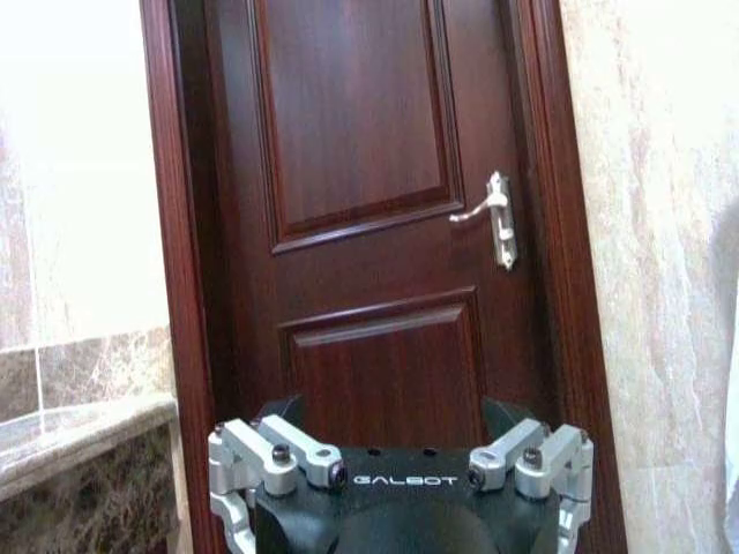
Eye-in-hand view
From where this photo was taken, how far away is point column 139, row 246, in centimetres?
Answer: around 83.4 centimetres
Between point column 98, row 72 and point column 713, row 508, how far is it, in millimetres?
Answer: around 1360 millimetres
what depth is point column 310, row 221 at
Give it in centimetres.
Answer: around 85.6 centimetres
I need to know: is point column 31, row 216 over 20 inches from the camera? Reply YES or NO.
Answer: YES
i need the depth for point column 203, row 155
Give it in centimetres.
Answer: around 85.4 centimetres
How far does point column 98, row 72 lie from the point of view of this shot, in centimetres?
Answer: around 86.6 centimetres
